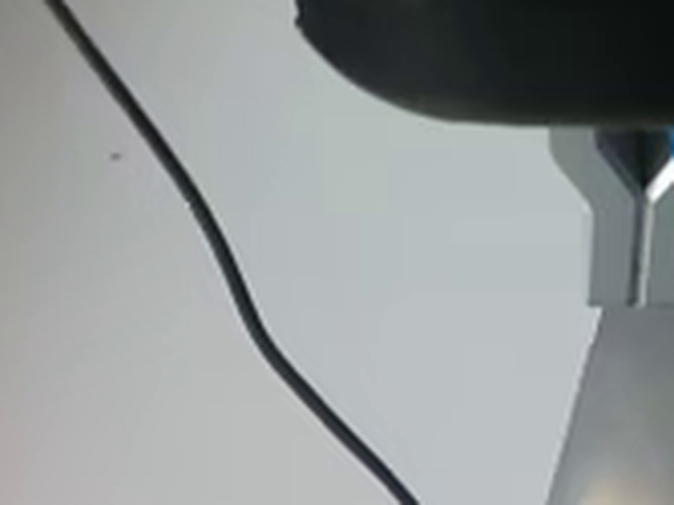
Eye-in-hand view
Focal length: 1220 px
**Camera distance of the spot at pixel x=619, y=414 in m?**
0.34 m from the camera.

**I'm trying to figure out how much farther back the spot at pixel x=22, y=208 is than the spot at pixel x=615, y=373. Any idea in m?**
Around 1.09 m, I think.

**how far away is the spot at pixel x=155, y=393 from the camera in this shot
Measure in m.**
1.23 m, roughly.

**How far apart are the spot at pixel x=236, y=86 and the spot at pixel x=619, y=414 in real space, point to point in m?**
About 1.05 m, straight-line.

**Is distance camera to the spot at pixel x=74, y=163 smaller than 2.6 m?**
yep

